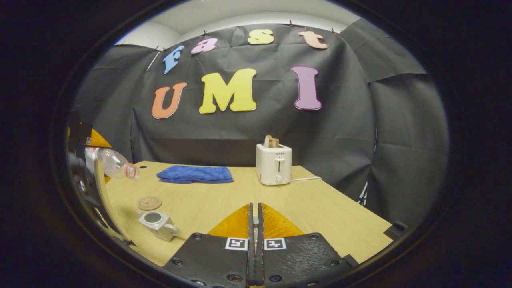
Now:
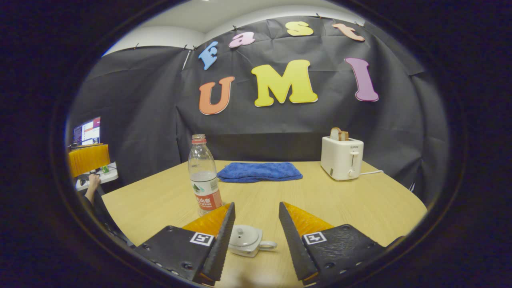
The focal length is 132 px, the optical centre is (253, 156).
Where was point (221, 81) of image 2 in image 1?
[174, 87]
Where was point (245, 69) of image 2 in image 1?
[197, 76]
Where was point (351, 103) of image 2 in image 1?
[291, 112]
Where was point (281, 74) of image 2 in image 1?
[226, 83]
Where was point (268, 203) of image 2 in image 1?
[194, 202]
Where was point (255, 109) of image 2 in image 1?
[199, 116]
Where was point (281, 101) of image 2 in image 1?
[223, 108]
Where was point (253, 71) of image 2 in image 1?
[202, 78]
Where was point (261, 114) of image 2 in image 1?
[204, 120]
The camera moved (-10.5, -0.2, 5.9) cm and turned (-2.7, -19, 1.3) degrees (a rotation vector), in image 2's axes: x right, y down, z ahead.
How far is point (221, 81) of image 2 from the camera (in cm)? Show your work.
Same point in image 1: (174, 87)
Lens distortion: too large to triangulate
Depth by eye ≈ 80.1 cm
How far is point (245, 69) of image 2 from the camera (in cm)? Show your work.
Same point in image 1: (197, 76)
Lens distortion: too large to triangulate
Depth by eye ≈ 70.9 cm
